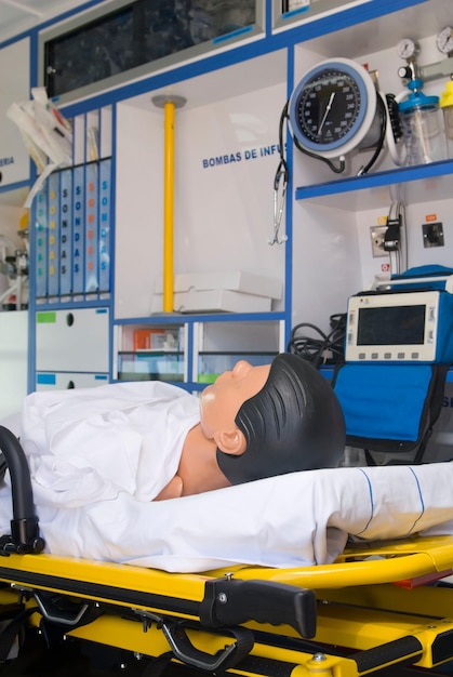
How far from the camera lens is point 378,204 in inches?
119

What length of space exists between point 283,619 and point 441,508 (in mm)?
466

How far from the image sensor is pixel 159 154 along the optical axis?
12.1ft

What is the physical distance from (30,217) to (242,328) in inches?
49.5

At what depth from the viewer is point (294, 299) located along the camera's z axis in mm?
2850

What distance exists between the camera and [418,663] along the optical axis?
1277mm

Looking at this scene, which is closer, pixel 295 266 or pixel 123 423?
pixel 123 423

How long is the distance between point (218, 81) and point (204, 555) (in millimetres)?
2401

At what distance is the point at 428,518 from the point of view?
1.44 metres

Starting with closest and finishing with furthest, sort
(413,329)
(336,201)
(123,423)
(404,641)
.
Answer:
(404,641) → (123,423) → (413,329) → (336,201)

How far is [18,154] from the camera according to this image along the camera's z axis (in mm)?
4055

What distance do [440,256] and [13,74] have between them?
240 centimetres

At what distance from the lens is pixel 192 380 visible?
3174mm

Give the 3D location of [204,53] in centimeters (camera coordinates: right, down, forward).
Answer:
(-8, -109, 316)

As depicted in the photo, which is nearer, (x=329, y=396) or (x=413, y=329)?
(x=329, y=396)

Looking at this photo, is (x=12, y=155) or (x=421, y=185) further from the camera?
(x=12, y=155)

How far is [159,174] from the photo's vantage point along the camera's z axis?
3.65 meters

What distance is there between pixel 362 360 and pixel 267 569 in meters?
1.39

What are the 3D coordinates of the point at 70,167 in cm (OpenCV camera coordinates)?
(-70, -77, 374)

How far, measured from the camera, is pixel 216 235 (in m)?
3.56

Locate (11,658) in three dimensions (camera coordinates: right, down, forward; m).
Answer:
(-0.47, 0.70, 1.80)

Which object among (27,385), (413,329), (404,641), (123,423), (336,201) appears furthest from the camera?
(27,385)

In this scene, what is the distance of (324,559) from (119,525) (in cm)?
36
